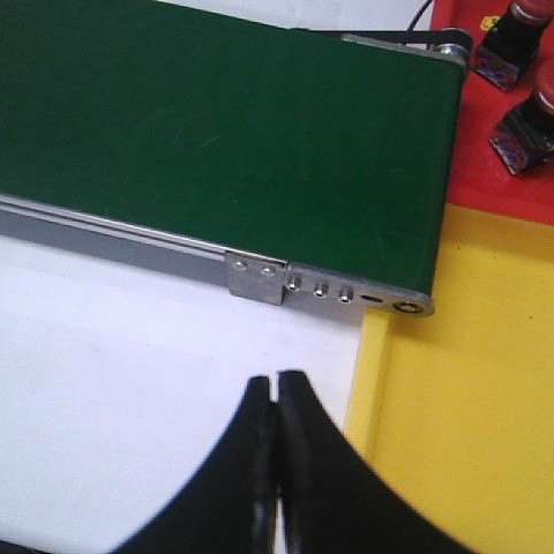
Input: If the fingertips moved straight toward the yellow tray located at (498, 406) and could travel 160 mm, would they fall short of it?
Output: yep
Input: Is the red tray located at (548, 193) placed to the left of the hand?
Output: nope
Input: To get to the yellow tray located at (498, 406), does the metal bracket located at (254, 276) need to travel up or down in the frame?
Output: down
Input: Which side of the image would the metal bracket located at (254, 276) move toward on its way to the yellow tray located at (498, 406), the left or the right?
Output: right
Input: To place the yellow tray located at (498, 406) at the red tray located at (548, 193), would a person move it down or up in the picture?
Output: up
